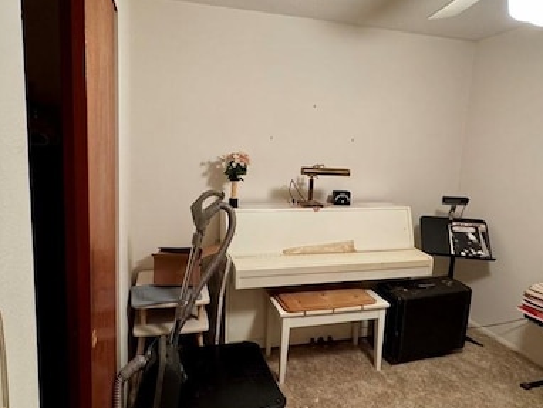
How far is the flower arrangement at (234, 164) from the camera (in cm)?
244.3
